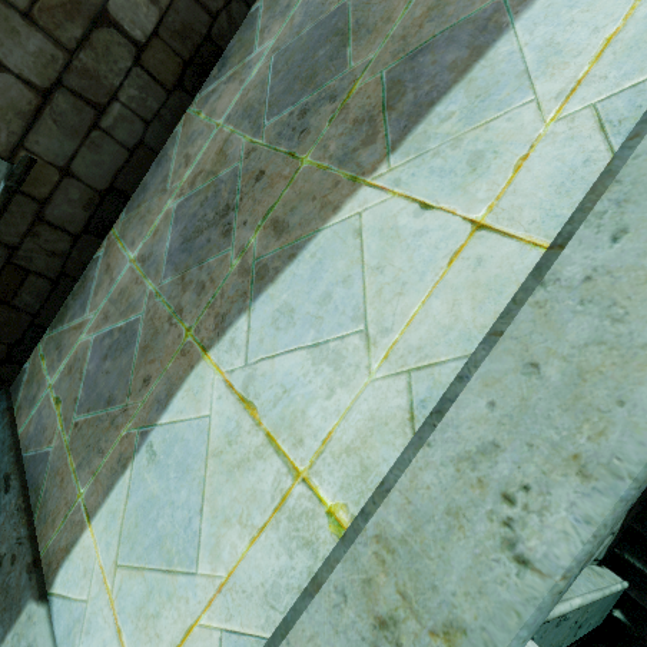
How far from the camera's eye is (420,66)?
7.38 feet

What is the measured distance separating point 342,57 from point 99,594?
125 inches

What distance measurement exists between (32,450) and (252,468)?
2.28m

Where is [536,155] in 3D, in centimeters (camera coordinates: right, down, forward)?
(77, -61, 168)

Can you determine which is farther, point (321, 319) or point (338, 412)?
point (321, 319)

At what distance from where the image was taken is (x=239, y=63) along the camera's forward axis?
3.56 meters

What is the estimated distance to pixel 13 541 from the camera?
9.38 ft

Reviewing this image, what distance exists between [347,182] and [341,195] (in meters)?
0.07

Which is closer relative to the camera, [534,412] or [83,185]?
[534,412]

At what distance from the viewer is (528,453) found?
1.25 m

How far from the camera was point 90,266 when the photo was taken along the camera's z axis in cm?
390

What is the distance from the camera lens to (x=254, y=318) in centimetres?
231

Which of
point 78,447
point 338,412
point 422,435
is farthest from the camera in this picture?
point 78,447

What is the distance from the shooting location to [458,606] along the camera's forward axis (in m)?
1.21

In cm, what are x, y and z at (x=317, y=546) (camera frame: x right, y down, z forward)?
(-2, 80, 163)

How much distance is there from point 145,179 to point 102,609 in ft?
10.2

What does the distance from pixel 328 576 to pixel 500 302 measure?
3.48 ft

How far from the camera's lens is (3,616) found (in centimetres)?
261

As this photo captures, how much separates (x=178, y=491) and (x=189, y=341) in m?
0.81

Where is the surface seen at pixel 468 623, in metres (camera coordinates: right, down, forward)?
(0.38, 0.78, 1.19)

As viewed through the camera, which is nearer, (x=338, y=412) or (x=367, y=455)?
(x=367, y=455)

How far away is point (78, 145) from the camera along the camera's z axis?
3.52 meters

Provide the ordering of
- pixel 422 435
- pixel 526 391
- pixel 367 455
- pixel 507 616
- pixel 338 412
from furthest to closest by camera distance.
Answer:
pixel 338 412
pixel 367 455
pixel 422 435
pixel 526 391
pixel 507 616
